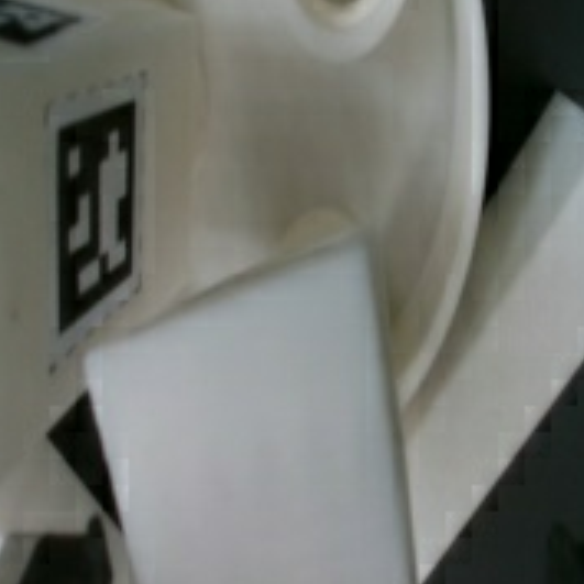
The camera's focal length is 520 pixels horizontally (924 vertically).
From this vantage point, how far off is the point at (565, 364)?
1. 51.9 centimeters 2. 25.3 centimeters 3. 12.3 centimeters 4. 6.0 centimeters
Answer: 3.
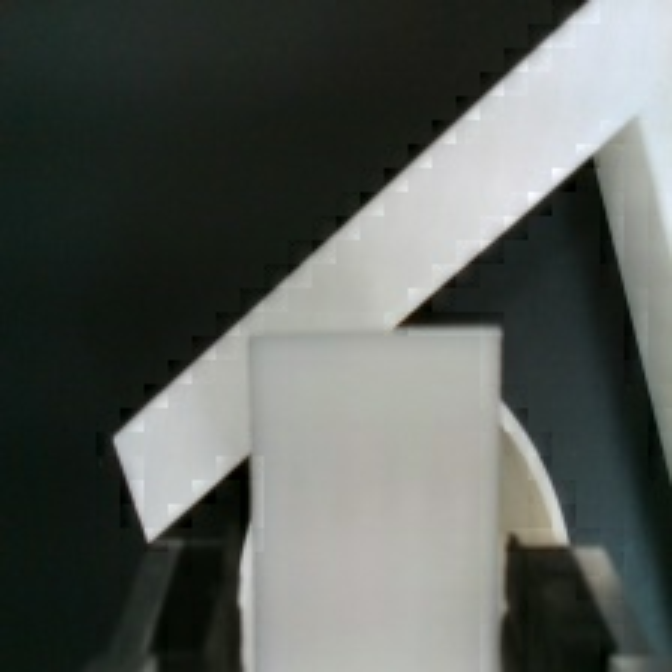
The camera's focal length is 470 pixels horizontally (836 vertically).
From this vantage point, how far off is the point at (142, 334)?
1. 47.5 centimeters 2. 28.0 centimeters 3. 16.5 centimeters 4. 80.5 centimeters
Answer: 3.
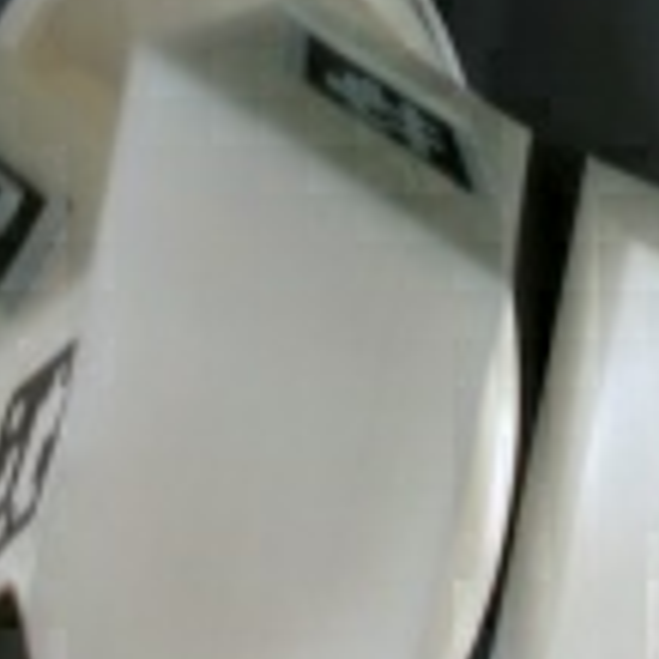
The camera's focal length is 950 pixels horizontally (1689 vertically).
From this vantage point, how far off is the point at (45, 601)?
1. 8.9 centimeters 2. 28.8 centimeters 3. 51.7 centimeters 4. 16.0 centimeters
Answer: 1.
